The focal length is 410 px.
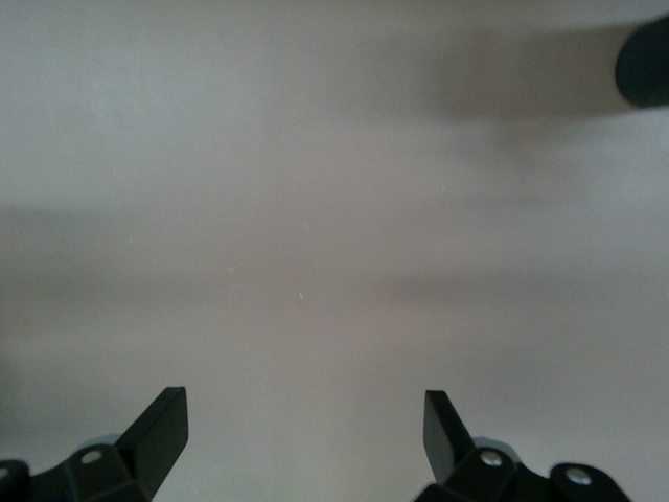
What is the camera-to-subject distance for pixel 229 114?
0.474 meters

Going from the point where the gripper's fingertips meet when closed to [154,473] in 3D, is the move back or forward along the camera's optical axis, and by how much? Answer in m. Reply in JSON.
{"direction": "back", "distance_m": 0.041}

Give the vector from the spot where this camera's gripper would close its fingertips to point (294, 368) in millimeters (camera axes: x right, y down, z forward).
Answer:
(-48, 101, 396)

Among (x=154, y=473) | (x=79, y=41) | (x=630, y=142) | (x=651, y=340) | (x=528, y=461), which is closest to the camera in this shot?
(x=154, y=473)

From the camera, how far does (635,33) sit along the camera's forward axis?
446 mm

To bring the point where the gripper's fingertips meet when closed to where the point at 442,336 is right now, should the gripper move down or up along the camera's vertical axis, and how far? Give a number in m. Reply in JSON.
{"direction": "down", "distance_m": 0.054}

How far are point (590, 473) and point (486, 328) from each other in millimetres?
476

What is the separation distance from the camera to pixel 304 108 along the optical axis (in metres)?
0.473

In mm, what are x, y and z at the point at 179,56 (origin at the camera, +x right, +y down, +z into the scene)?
(-180, -223, 458)

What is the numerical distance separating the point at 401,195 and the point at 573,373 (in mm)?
356

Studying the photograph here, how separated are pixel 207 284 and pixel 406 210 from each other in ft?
0.896

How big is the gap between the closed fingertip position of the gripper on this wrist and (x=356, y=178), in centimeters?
36.5

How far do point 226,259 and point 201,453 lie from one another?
304mm

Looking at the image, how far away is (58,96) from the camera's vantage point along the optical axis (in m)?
0.468

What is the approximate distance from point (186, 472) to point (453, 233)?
52.3cm

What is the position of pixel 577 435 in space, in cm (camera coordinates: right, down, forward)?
(35.5, 27.0, 59.1)

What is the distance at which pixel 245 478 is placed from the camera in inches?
23.91

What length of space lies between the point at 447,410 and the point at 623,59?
1.653 feet

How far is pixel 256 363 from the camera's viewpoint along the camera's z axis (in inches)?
21.95

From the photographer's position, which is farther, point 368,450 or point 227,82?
point 368,450

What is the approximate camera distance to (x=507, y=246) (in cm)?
51.7

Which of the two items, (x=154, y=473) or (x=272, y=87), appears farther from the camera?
(x=272, y=87)

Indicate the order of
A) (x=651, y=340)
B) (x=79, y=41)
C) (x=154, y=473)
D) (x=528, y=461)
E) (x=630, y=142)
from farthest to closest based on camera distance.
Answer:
(x=528, y=461), (x=651, y=340), (x=630, y=142), (x=79, y=41), (x=154, y=473)

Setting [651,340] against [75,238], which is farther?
[651,340]

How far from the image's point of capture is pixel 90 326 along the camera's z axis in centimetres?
54.2

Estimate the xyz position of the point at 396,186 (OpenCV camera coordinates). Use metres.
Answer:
(0.073, -0.081, 0.497)

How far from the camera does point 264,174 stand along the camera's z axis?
0.492 meters
